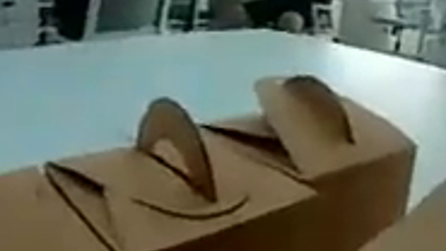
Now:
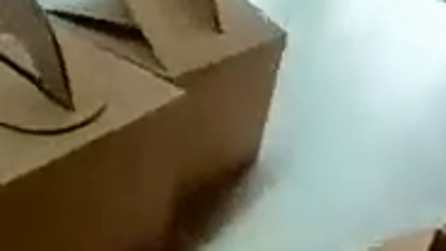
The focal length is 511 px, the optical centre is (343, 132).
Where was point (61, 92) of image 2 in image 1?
[207, 188]
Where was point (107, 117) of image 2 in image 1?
[246, 208]
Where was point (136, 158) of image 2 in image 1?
[272, 245]
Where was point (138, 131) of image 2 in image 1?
[273, 222]
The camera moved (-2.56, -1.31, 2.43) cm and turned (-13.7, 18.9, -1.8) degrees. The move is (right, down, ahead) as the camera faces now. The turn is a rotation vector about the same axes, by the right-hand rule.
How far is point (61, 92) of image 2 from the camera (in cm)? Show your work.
Same point in image 1: (207, 188)
Lens distortion: too large to triangulate
Depth ≈ 14.8 cm
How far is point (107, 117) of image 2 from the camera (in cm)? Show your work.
Same point in image 1: (246, 208)
Lens distortion: too large to triangulate
Depth ≈ 15.8 cm
